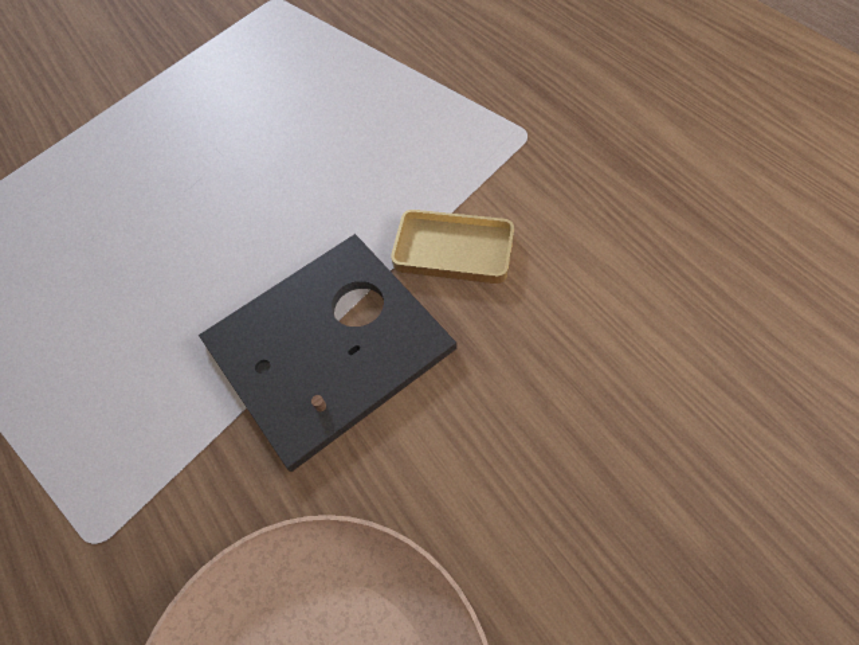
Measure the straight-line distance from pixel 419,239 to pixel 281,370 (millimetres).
140
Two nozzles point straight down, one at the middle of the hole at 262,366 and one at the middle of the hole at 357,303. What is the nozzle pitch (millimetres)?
76
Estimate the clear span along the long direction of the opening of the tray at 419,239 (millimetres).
80
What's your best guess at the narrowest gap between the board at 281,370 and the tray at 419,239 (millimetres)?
6
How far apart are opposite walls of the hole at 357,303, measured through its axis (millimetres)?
37
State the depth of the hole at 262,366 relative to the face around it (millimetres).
3
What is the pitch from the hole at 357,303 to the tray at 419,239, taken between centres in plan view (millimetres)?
83
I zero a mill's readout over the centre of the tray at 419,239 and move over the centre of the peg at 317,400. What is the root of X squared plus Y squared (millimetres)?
152
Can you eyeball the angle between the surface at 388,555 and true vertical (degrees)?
61
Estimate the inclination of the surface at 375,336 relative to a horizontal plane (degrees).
0
